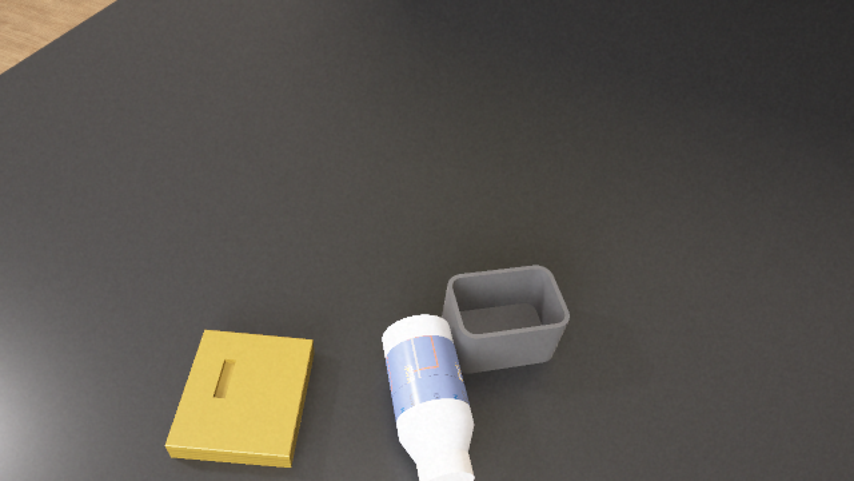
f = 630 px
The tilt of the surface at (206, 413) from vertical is 90°.
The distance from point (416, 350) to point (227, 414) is 117 mm.
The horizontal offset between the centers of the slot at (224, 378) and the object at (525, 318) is 181 mm.
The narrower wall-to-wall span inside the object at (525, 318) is 44 mm.
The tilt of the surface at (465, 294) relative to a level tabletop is 90°.
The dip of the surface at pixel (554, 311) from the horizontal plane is 90°.
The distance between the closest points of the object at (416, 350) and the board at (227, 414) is 45 mm.
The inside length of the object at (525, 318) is 67 mm.
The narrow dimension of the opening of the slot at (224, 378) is 7 mm.
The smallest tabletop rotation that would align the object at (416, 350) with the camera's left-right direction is 79°.
